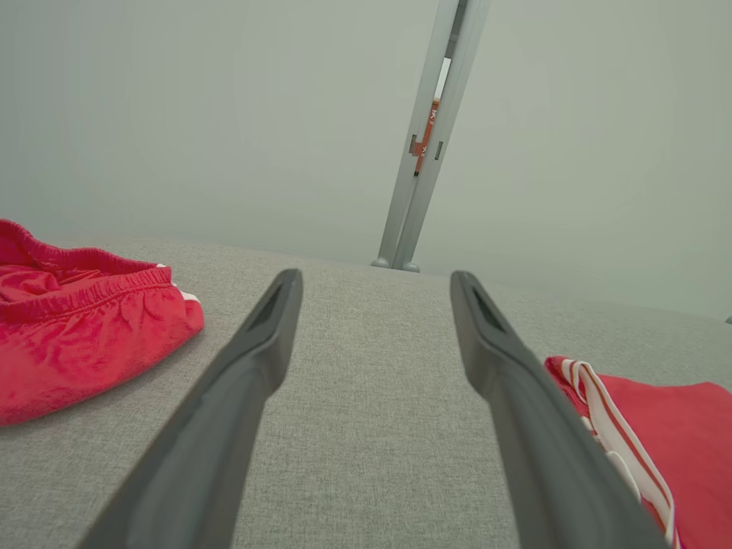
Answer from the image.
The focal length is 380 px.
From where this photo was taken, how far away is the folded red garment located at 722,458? Relative to the camera, the folded red garment located at 722,458 sits at a depth of 0.250 m.
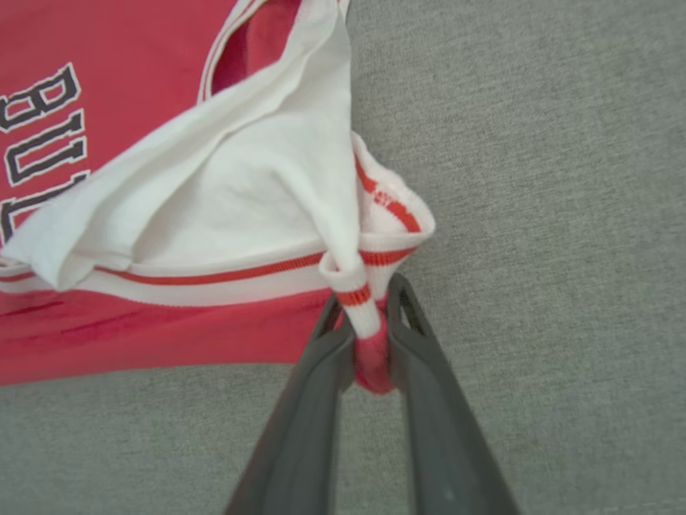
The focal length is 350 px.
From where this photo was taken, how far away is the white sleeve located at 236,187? Relative to the camera, the white sleeve located at 236,187 sits at a depth of 0.104 m.
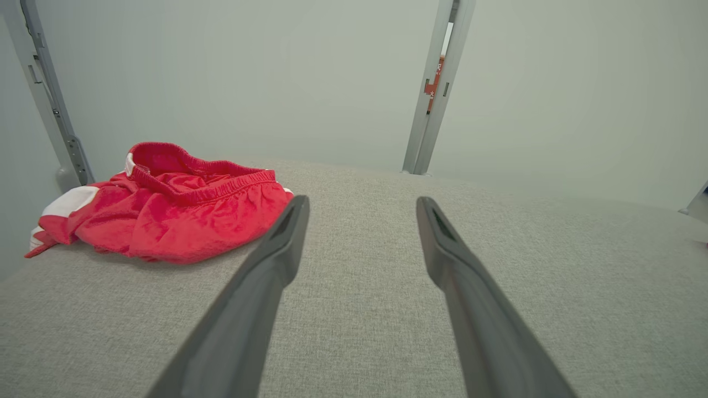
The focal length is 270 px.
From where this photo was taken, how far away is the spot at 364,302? Relative to the camera, the spot at 364,302 sits at a depth of 0.232 m.
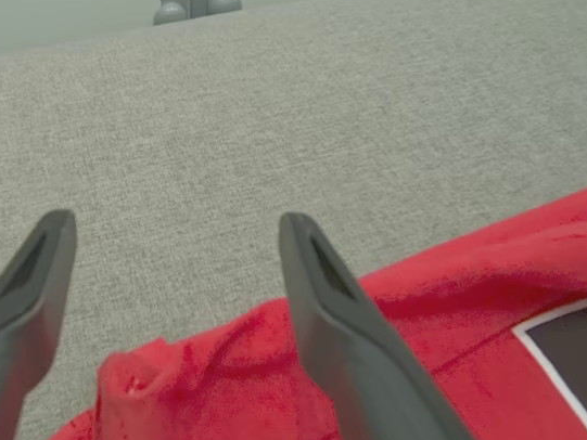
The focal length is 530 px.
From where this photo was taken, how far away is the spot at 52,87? Relative to the camera, the spot at 52,87 sits at a depth of 0.250 m.
